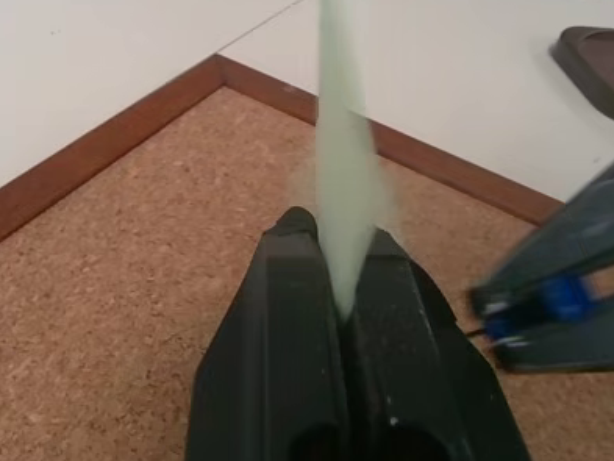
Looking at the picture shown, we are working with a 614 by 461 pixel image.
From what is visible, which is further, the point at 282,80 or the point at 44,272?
the point at 282,80

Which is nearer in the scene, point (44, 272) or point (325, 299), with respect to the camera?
point (325, 299)

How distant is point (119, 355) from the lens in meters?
0.164

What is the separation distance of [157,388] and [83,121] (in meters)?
0.130

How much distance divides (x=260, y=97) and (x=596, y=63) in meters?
0.200

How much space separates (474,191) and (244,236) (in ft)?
0.304

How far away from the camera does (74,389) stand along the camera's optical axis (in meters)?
0.155

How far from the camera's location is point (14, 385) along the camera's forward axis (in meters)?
0.153

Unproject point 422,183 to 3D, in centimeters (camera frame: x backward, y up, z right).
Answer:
(-23.9, 1.8, 4.4)

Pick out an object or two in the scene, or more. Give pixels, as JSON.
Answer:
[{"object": "green note", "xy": [342, 157]}]

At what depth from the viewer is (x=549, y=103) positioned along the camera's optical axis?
32.1 cm

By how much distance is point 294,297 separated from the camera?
0.070 metres

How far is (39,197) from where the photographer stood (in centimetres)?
19.8

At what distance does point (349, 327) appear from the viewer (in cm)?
7.0

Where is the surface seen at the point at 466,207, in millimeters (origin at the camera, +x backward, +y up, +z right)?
(-233, 9, 59)

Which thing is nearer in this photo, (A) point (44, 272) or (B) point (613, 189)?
(B) point (613, 189)

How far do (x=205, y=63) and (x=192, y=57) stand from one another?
0.026 m

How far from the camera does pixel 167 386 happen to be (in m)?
0.160
